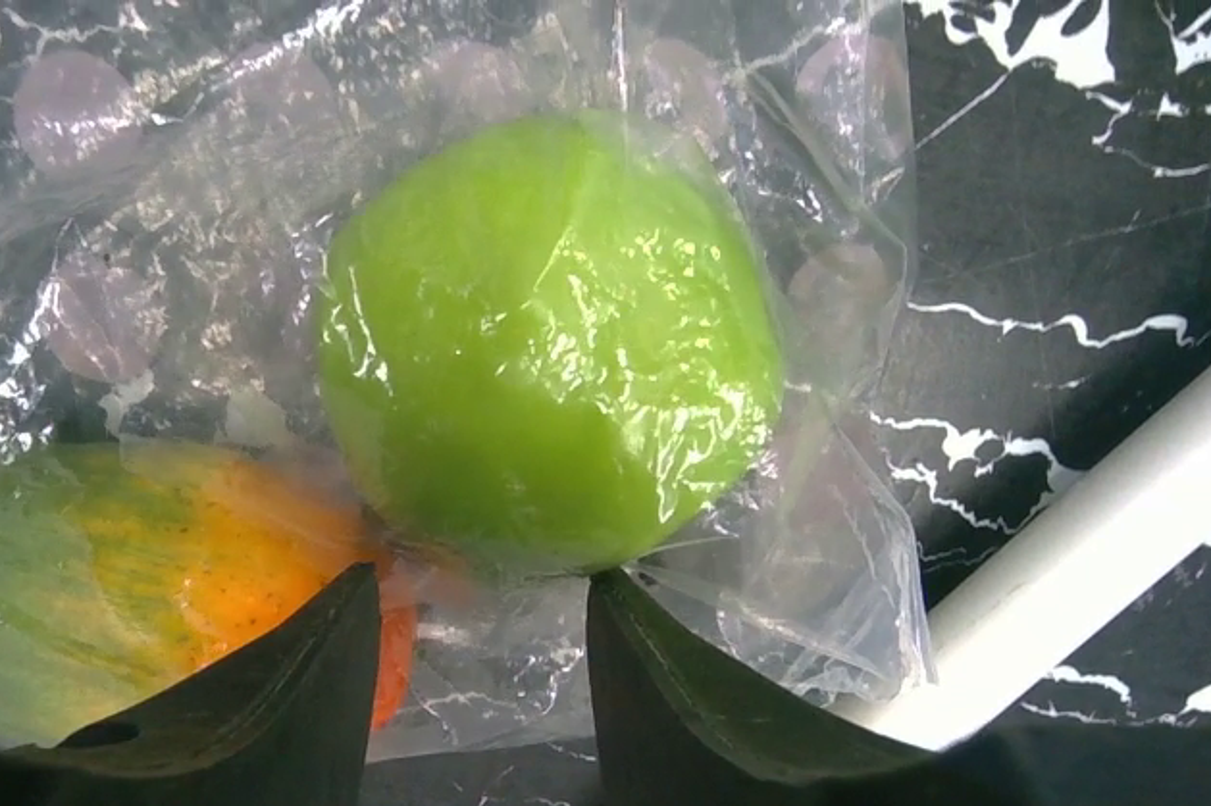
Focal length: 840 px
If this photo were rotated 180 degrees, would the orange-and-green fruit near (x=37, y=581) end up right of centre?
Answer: yes
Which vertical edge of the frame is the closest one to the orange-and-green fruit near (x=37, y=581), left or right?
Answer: left
